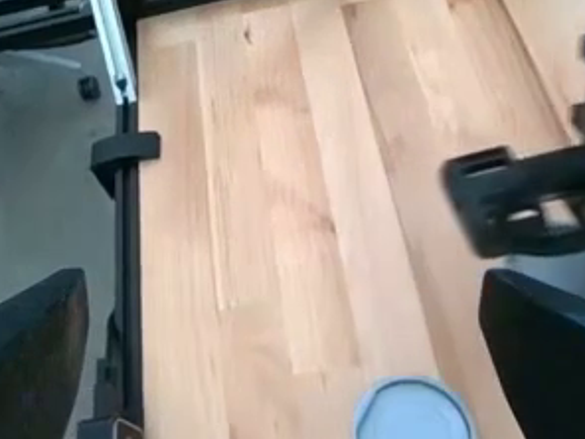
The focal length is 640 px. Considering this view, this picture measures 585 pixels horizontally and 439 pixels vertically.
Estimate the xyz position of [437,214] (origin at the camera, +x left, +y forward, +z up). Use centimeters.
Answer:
(-10.3, 47.3, 0.4)

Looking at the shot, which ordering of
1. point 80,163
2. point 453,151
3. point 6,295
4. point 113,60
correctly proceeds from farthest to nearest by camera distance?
point 80,163
point 6,295
point 113,60
point 453,151

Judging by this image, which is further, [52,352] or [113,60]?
[113,60]

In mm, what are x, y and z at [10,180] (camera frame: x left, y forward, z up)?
(746, 1631, 101)

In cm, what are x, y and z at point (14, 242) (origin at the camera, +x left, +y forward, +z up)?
(68.7, 153.1, -5.7)

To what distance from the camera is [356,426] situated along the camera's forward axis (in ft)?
1.17

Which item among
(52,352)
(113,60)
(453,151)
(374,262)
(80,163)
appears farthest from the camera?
(80,163)

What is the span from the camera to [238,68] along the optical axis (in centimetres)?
57.2

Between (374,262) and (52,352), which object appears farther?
(374,262)

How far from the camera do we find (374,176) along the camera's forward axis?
49.8 cm

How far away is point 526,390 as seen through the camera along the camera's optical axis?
10.1cm

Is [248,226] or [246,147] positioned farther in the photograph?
[246,147]

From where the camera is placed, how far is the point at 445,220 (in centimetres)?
47.1

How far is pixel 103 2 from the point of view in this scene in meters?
0.55

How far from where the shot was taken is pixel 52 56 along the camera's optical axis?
181.3cm

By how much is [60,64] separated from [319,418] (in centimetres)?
163.7

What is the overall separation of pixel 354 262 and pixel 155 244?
15.2 centimetres

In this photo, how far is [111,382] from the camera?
0.42 m

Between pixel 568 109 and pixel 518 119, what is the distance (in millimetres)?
38

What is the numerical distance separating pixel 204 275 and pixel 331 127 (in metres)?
0.16

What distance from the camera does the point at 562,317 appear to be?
3.60 inches

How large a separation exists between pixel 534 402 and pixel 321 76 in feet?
1.57

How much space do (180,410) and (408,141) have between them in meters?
0.26
